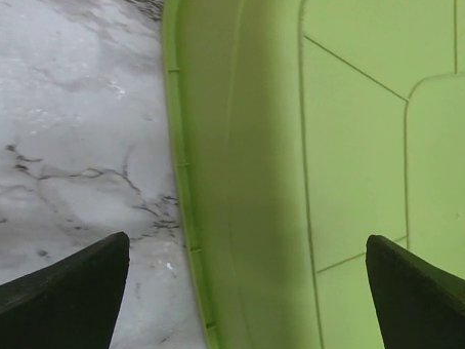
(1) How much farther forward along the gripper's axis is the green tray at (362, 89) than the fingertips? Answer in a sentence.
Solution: Along the gripper's pointing direction, the green tray at (362, 89) lies ahead of the fingertips by 7.5 centimeters.
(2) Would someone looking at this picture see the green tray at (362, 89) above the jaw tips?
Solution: Yes.
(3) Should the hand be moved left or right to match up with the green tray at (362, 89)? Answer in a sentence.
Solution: To bring the tool in line with the green tray at (362, 89), nudge it right.
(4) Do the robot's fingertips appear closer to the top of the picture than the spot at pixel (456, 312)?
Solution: Yes.
